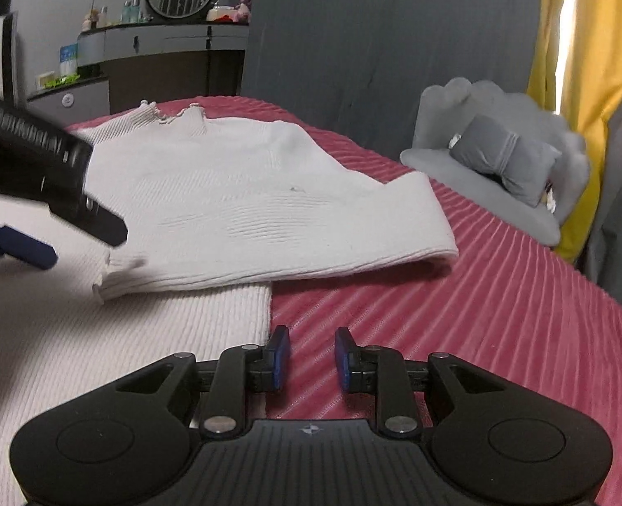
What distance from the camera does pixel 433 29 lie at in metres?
0.766

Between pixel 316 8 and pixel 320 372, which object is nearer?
pixel 320 372

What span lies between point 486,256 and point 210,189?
0.839 ft

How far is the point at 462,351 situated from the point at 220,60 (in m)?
1.945

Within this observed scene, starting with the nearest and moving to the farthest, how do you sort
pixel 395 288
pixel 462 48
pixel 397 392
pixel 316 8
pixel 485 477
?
pixel 485 477, pixel 397 392, pixel 395 288, pixel 462 48, pixel 316 8

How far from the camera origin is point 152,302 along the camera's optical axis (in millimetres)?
156

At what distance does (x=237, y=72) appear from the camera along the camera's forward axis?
149.5 centimetres

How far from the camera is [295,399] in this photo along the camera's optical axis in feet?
0.414

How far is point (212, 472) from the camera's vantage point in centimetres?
4.1

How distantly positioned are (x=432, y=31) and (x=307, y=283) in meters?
1.049

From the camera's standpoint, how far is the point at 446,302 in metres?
0.192

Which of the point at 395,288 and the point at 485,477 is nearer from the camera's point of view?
the point at 485,477

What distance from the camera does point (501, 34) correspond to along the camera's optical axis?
0.646 m

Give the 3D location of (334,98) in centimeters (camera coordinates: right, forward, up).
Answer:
(9.4, 113.0, 62.9)

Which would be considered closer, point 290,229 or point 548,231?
point 290,229

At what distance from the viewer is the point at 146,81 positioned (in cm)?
134.9

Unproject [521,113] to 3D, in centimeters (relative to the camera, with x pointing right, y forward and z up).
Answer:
(64.1, 70.0, 43.1)

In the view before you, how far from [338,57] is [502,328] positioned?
1183 millimetres

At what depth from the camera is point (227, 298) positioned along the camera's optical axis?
16.6cm

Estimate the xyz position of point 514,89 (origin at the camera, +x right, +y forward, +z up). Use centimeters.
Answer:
(65.7, 72.0, 53.5)

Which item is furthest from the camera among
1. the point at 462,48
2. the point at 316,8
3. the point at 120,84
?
the point at 120,84

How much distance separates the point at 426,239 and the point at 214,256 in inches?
5.75

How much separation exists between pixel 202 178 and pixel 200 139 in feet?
0.365
